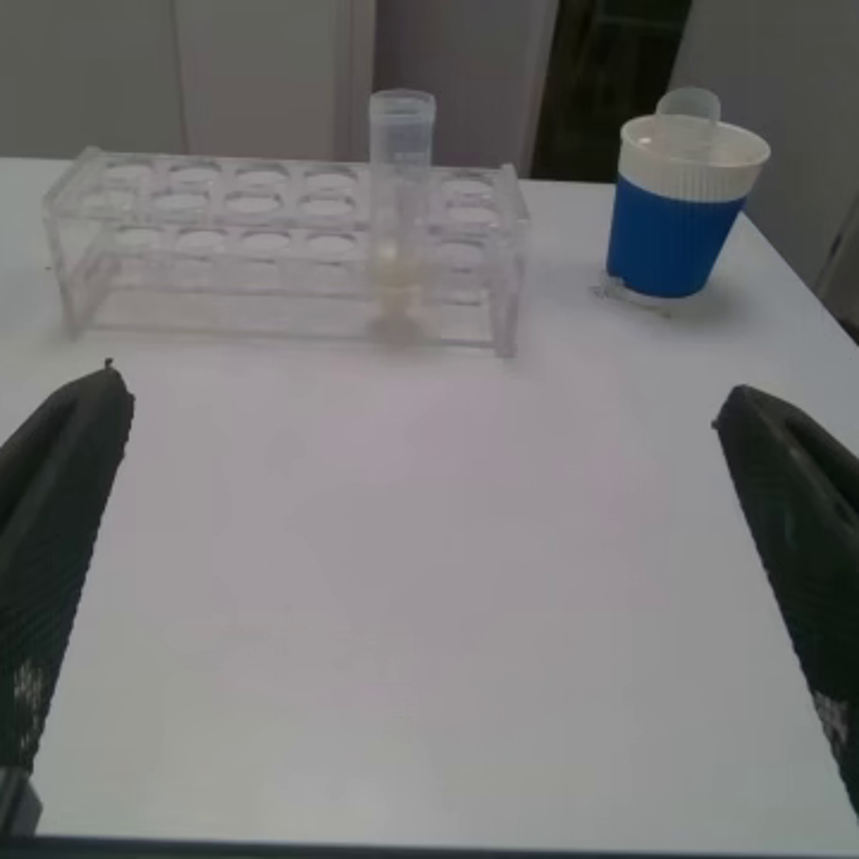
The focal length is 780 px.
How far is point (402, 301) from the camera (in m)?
0.411
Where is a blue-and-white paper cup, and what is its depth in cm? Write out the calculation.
Location: (690, 158)
Endpoints: (620, 168), (733, 223)
Apparent size = sqrt((733 - 620)**2 + (223 - 168)**2) = 126 px
Actual size ~ 6.9 cm
Depth = focal length * actual size / apparent size = 780 * 6.9 / 126 = 42.7 cm
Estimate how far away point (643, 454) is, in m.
0.356
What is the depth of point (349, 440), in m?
0.358
